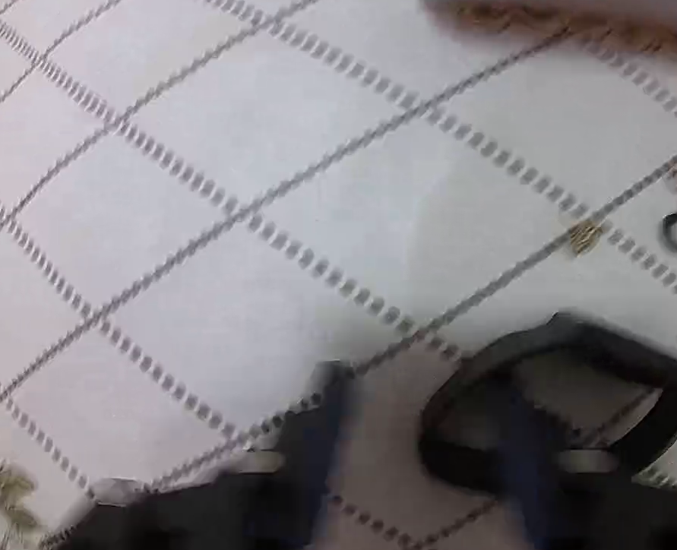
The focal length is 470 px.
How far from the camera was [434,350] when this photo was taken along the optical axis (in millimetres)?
130

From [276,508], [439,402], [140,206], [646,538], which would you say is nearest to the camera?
[646,538]

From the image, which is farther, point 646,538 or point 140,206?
point 140,206

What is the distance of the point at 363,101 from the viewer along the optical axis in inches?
5.42

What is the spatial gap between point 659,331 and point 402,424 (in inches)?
3.40

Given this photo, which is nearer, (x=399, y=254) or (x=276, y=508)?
(x=276, y=508)

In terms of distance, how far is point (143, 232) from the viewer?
0.143 meters

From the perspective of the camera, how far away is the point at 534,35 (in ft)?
0.435

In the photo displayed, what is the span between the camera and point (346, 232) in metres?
0.135

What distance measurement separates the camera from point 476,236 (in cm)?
13.1

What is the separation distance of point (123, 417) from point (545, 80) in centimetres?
17.9

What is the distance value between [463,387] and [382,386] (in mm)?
24

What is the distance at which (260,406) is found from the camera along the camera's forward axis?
0.443 ft

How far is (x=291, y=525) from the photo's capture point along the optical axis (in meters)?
0.076

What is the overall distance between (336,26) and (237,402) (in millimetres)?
124

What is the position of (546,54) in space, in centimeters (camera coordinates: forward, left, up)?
(13.2, -6.7, 7.4)

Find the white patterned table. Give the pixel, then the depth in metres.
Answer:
(231, 159), 0.141 metres

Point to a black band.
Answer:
(556,404)

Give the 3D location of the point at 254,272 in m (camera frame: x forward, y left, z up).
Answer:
(0.138, 0.025, 0.001)
